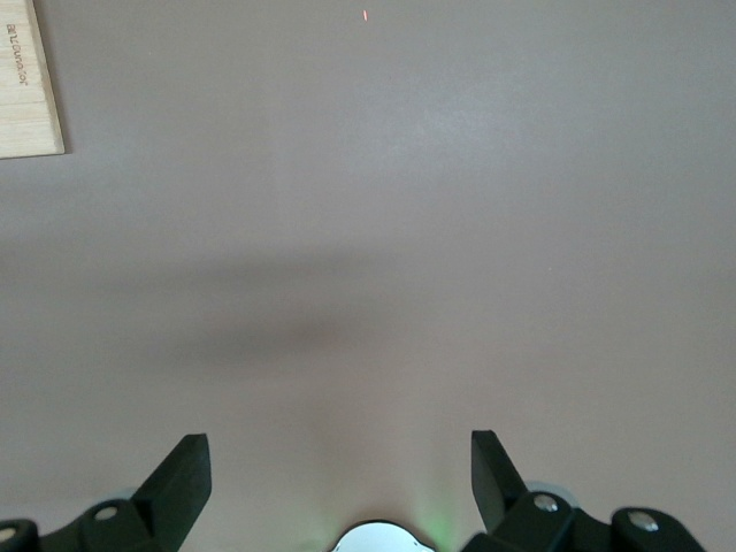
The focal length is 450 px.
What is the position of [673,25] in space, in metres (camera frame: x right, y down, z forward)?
(0.375, -0.312, 0.547)

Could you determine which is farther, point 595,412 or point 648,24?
point 595,412

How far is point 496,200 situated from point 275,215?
0.299m

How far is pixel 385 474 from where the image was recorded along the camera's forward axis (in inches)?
27.19

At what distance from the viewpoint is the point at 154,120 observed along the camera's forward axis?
0.581m

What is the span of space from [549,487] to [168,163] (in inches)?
29.01

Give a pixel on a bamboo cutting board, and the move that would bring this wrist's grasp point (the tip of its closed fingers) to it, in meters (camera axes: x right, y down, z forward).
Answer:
(29,92), offset (-0.427, -0.297, 0.402)

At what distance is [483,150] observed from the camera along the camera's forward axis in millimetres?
583

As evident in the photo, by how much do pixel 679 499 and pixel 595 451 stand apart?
0.163m

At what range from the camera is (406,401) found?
0.663 meters

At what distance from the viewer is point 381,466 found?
27.08 inches

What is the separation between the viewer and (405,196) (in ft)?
1.961

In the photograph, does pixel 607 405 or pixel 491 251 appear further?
pixel 607 405

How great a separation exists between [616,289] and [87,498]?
873 mm

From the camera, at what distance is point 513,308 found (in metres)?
0.630

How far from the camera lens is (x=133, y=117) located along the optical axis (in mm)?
580

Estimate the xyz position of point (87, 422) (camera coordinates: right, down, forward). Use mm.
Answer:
(-435, 223, 677)
